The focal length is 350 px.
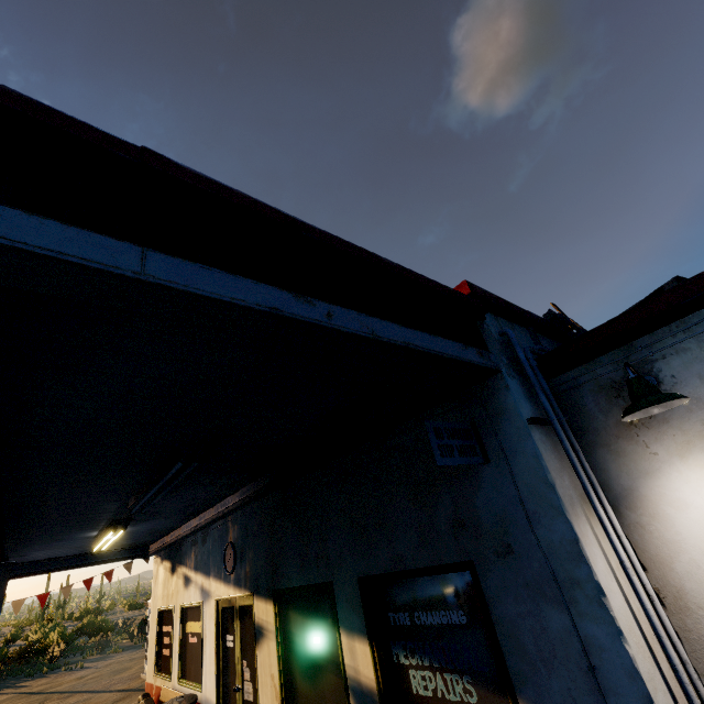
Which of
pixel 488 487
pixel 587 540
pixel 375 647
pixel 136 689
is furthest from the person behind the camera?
pixel 136 689

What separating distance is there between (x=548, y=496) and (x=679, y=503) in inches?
43.7

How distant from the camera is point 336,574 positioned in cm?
468

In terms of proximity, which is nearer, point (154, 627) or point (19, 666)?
point (154, 627)

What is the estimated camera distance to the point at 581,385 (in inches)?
142

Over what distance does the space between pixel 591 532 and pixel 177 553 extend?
10.8 metres

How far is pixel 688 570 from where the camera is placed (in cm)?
280

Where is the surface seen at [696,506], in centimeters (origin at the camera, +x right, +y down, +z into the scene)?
(277, 124, 282)

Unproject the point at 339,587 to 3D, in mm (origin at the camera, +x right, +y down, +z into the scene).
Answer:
(-165, 3074, 4586)

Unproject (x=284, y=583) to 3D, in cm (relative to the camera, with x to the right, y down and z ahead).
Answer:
(-107, 367, 558)

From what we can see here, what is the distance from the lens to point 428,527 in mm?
3688

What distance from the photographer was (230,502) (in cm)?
722

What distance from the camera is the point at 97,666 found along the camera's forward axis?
773 inches

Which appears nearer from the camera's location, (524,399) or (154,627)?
(524,399)

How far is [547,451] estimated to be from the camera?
10.0 ft

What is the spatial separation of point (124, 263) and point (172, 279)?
0.19m

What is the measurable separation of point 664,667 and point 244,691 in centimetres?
662

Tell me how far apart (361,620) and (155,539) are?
923cm

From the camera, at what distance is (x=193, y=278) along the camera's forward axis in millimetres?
1684

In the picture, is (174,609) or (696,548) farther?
(174,609)

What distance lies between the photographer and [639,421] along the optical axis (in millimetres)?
3189

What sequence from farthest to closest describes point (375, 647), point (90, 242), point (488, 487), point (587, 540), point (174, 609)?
point (174, 609) → point (375, 647) → point (488, 487) → point (587, 540) → point (90, 242)

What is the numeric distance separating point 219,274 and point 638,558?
4033 millimetres
